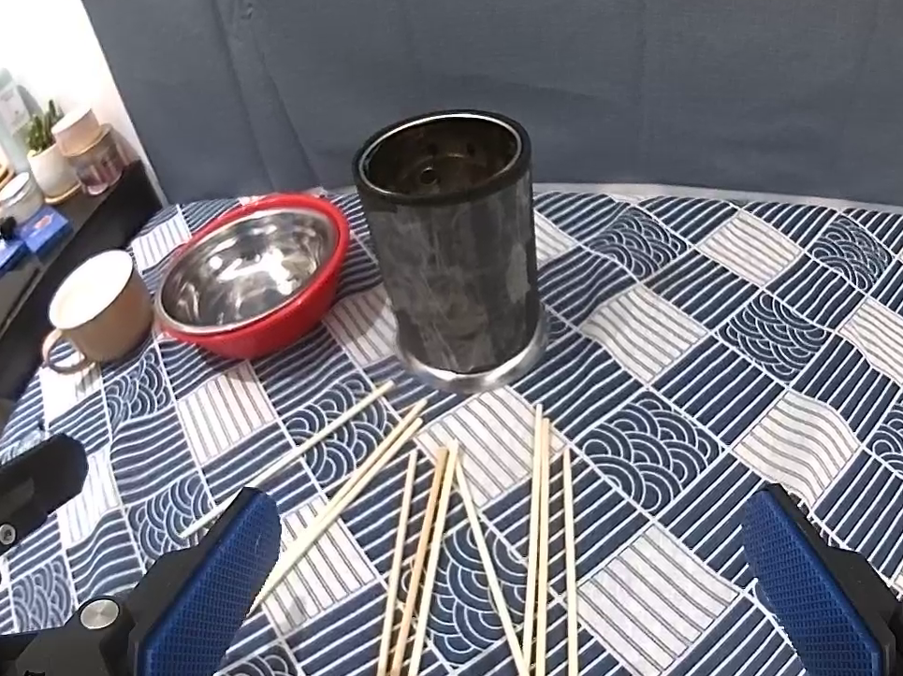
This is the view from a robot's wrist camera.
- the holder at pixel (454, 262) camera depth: 33 cm
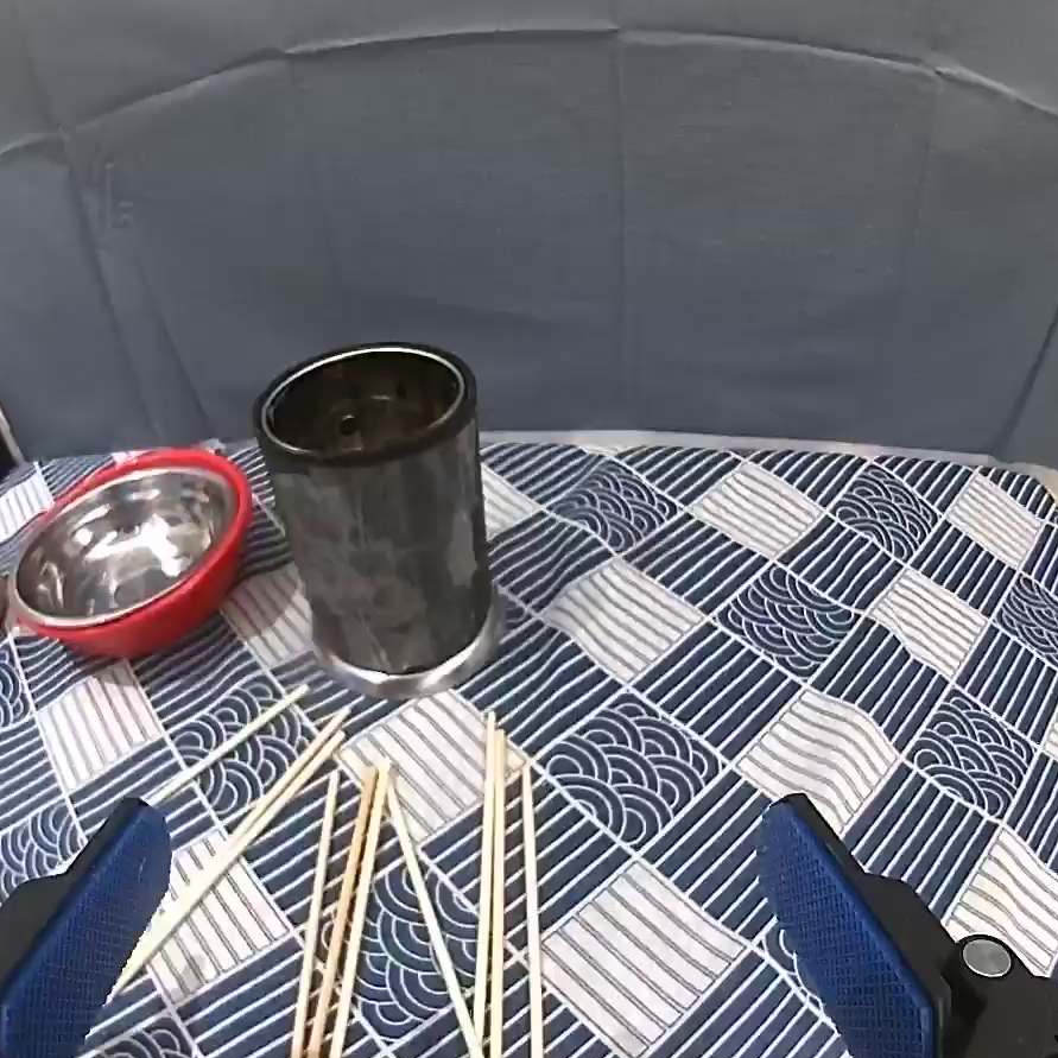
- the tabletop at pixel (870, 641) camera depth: 40 cm
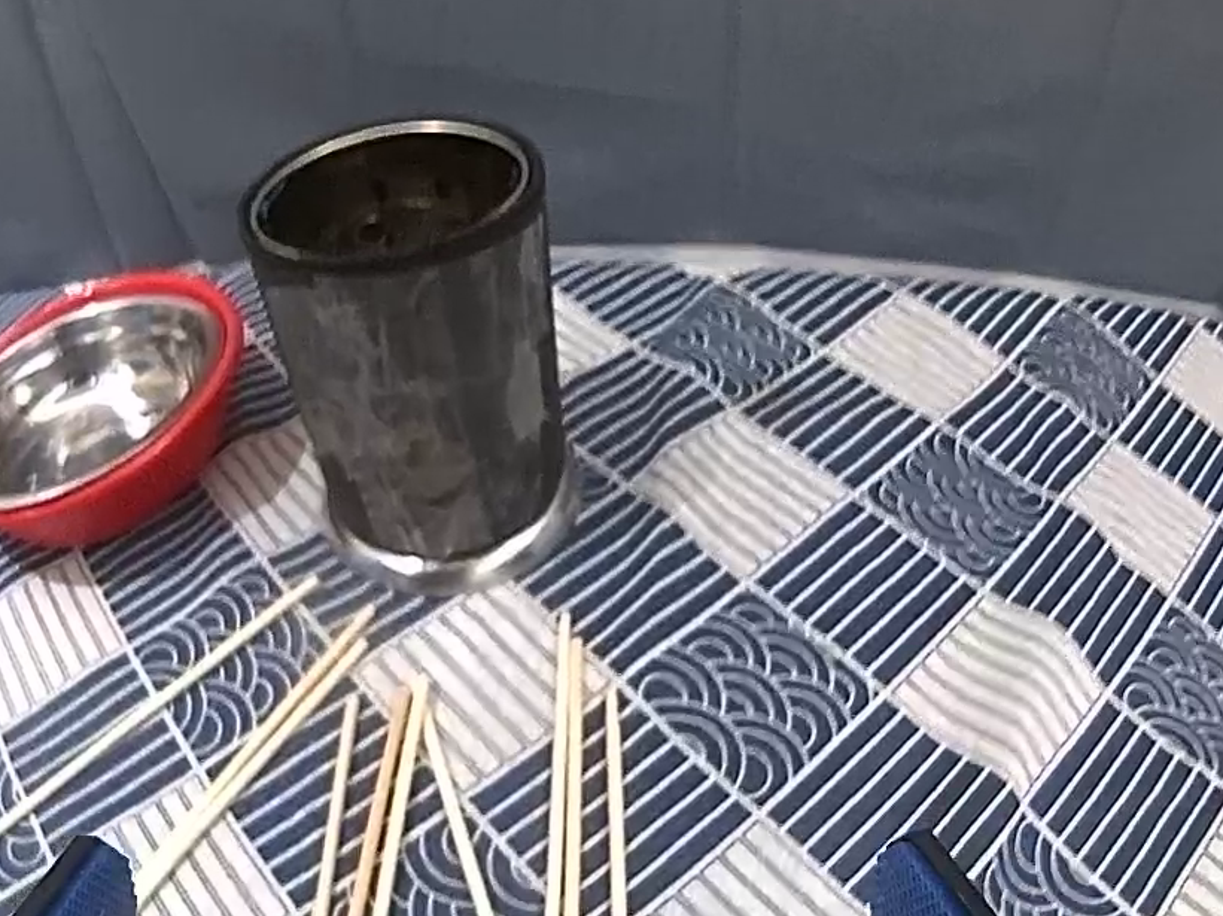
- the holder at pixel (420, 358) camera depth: 29 cm
